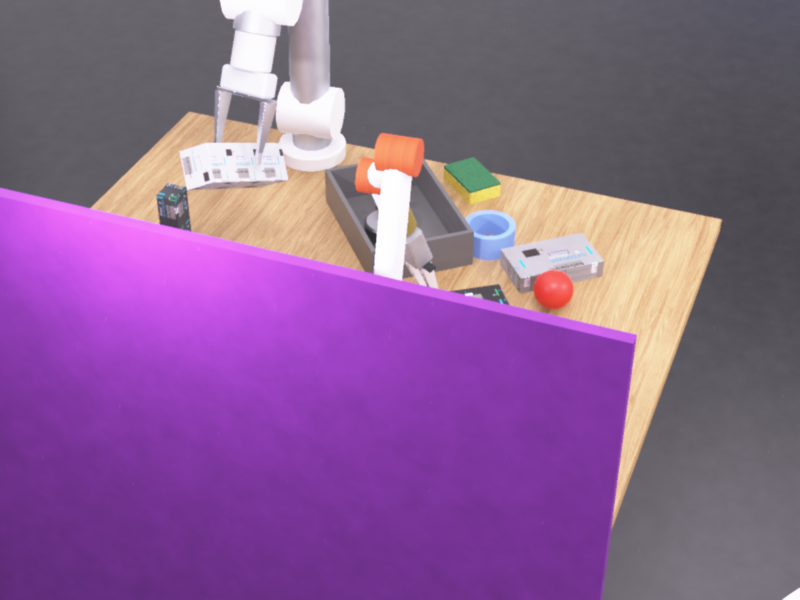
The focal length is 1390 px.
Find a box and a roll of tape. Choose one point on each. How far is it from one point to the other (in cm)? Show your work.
Box: at (232, 166), depth ≈ 241.1 cm
Roll of tape: at (492, 227), depth ≈ 269.0 cm
Gap across the image ≈ 48.0 cm
Depth gap = 269.0 - 241.1 = 27.9 cm
Straight-line distance = √(gap across the image² + depth gap²) = √(48.0² + 27.9²) = 55.5 cm
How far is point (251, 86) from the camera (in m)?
2.410
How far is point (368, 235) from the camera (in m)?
2.663
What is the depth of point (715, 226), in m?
2.722
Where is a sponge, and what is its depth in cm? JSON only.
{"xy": [472, 180], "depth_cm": 279.3}
